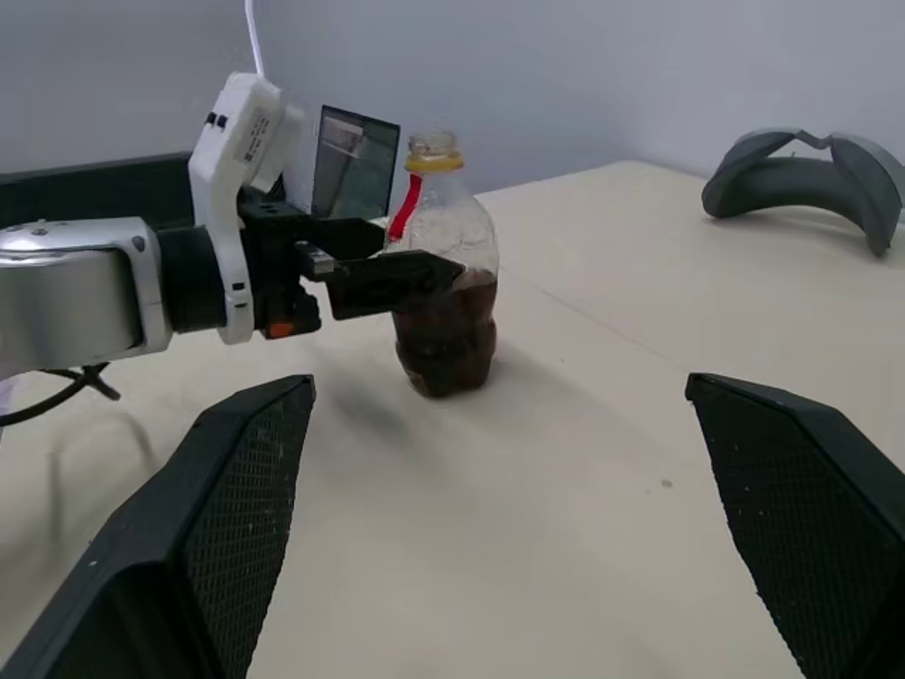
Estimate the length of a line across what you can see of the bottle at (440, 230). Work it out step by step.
Physical span: about 14.7 cm
Opposite edges: (431, 134), (456, 392)
Apparent span = sqrt((456 - 431)^2 + (392 - 134)^2) = 259 px
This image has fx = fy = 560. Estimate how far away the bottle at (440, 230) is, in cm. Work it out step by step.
Depth = focal length * physical span / apparent span = 560 * 14.7 / 259 = 31.8 cm
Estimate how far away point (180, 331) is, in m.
0.25
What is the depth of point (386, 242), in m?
0.29
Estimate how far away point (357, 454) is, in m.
0.31
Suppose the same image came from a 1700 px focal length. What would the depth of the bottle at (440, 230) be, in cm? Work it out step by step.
Depth = focal length * physical span / apparent span = 1700 * 14.7 / 259 = 96.5 cm
